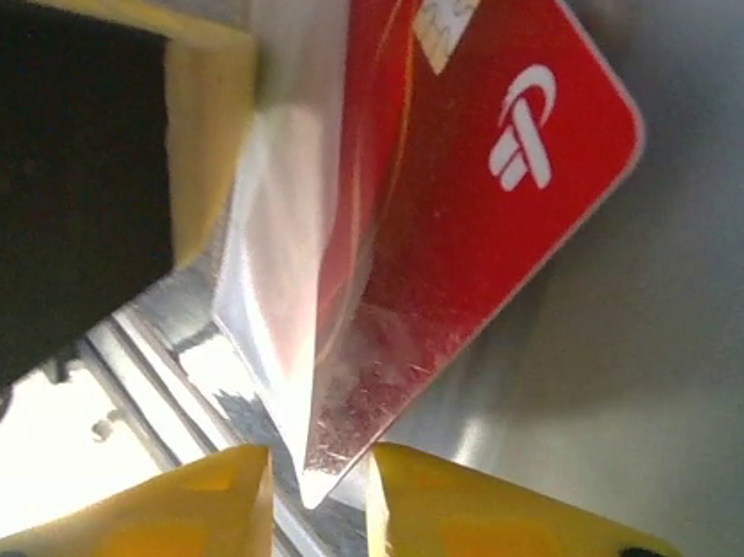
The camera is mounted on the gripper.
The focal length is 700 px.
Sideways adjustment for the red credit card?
right by 0.018 metres
